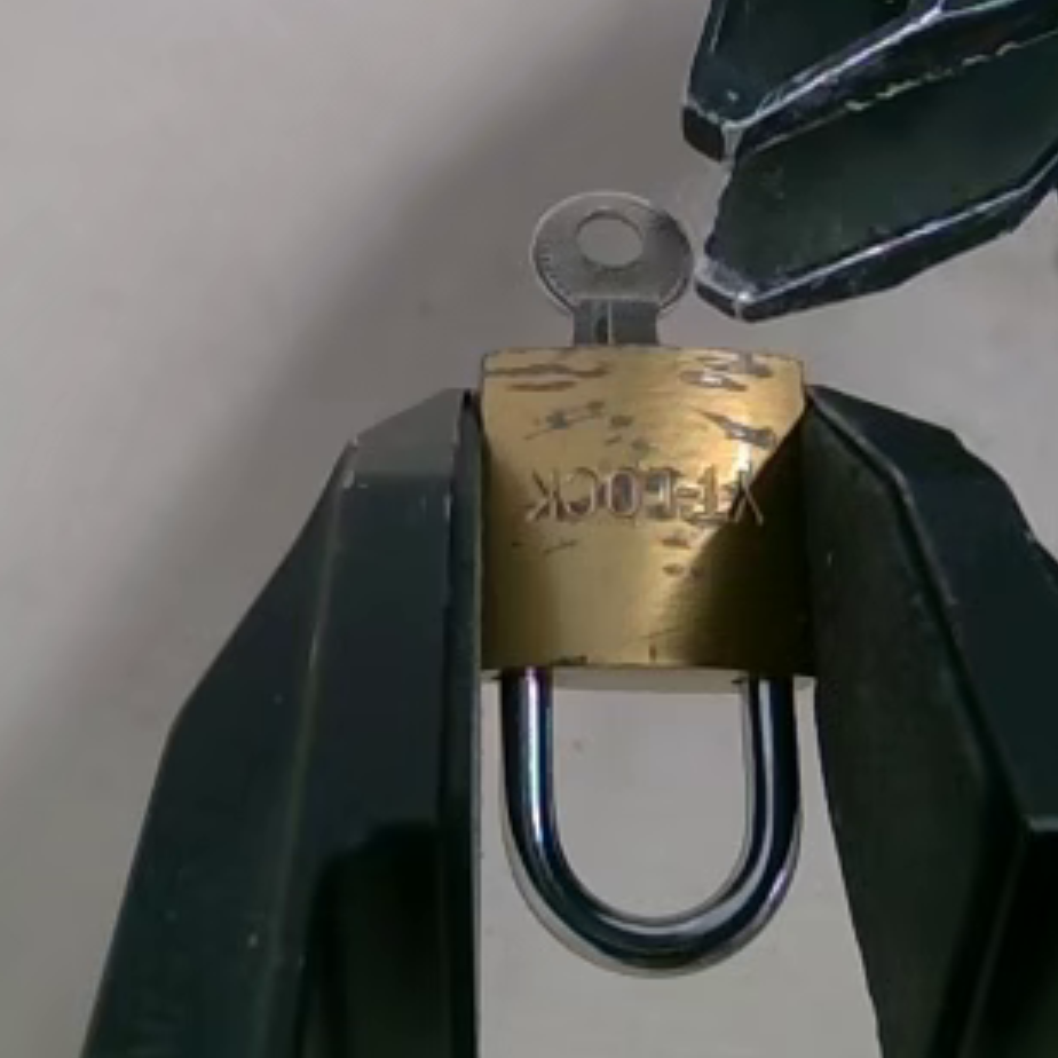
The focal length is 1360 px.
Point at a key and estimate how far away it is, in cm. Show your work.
Location: (613, 259)
Opposite edges: (538, 271), (692, 262)
Size in the image = √((692 - 538)² + (271 - 262)²) = 154 px
Physical size ≈ 1.2 cm
Depth = focal length × physical size / size in the image = 1360 × 1.2 / 154 = 10.6 cm
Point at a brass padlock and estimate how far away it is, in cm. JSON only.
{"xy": [640, 506], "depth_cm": 9.1}
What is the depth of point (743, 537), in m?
0.091
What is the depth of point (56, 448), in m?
0.221
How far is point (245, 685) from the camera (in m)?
0.068
